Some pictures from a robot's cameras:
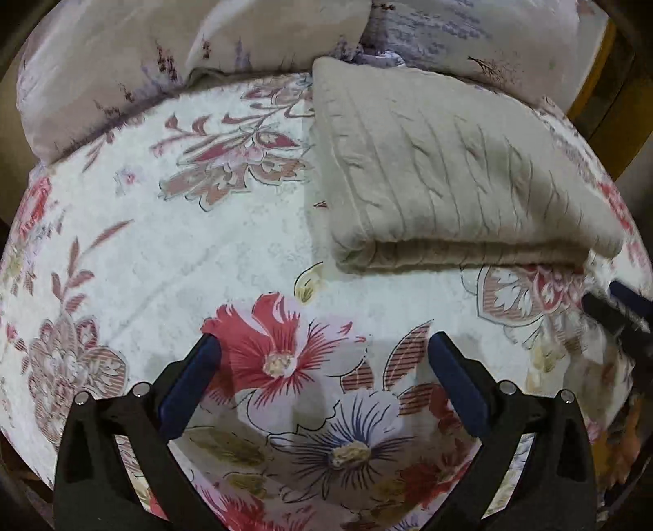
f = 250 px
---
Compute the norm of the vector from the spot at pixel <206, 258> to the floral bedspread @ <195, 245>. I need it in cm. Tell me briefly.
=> They're about 1.3 cm apart.
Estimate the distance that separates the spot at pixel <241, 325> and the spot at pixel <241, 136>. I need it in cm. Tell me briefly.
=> Approximately 15.4 cm.
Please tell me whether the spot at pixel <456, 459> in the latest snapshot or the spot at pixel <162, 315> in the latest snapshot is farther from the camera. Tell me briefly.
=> The spot at pixel <162, 315> in the latest snapshot is deeper.
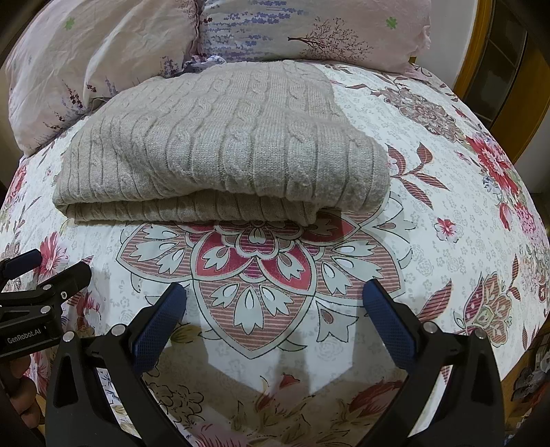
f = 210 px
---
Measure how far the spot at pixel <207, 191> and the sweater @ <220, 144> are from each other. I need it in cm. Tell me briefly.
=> My estimate is 3.6 cm.
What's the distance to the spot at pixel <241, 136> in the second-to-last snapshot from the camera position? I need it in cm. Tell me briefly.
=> Its depth is about 17.7 cm.
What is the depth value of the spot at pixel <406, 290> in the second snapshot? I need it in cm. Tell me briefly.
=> Estimated at 9.7 cm.
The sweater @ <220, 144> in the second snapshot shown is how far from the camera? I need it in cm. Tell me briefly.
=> Estimated at 8.4 cm.
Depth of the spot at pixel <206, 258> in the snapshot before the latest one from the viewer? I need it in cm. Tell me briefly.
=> It's 12.9 cm away.
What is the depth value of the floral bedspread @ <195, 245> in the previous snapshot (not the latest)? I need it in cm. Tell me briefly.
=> I'd estimate 13.2 cm.
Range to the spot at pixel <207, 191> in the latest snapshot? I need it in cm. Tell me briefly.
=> About 11.4 cm.
